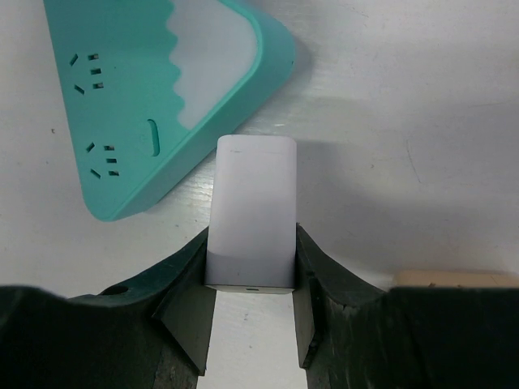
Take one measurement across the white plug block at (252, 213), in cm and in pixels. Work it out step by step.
Physical size ~ 3.0 cm
Edge pixels: (211, 212), (295, 215)
Size in pixels = sqrt((295 - 211)**2 + (215 - 212)**2) = 84 px
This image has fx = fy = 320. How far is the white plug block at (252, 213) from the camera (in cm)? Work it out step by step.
Distance = focal length * physical size / size in pixels = 320 * 3.0 / 84 = 11.4 cm
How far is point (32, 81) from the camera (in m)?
0.20
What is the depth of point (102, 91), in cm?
14.7
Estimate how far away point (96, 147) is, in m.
0.16
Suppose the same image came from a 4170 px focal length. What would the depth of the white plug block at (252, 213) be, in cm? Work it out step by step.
Distance = focal length * physical size / size in pixels = 4170 * 3.0 / 84 = 148.9 cm
